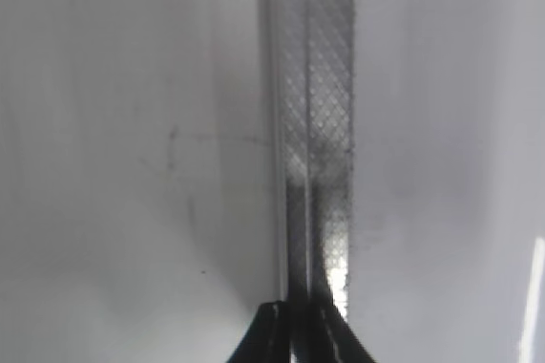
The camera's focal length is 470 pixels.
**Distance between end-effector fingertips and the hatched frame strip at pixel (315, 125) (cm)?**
5.4

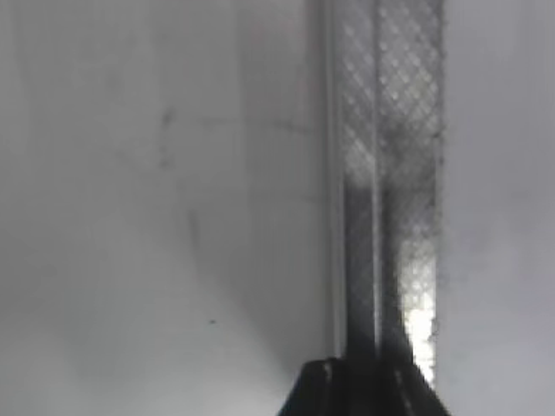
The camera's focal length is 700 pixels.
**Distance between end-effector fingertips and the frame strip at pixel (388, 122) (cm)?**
5.0

